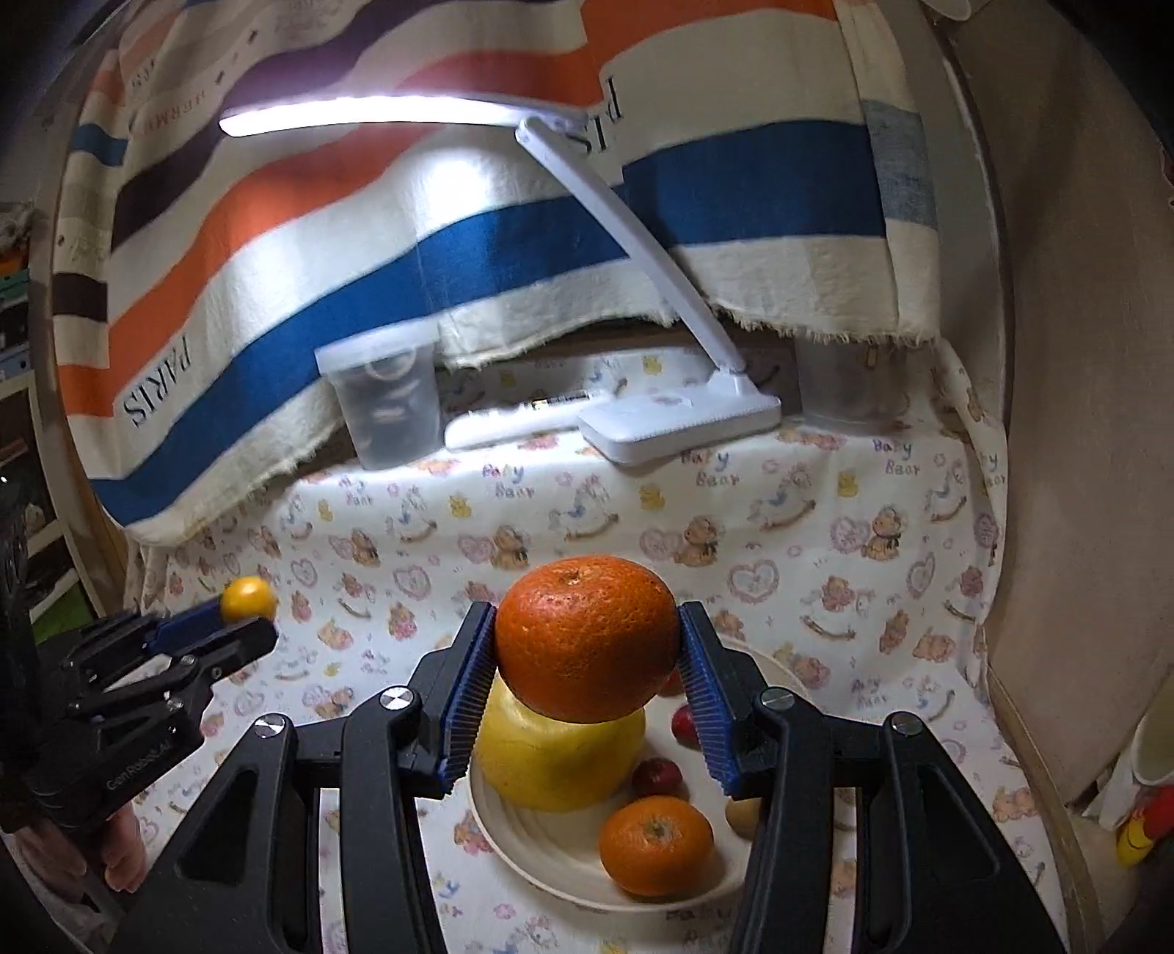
Query: Please give distance of the plate at (552, 849) from the orange at (588, 630). Use centimeters. A rough figure will do. Write numbers in words.
Result: Seventeen centimetres
Query: Distance from camera: which is greater, the plastic tub at (381, 372) or the plate?
Result: The plastic tub
Query: Wider than 9 centimetres? I mean the orange at (588, 630). Reply YES or NO.
Result: NO
Query: Who's farther from the camera here, the small yellow tomato at (246, 597) or the orange at (588, 630)?
Result: The small yellow tomato
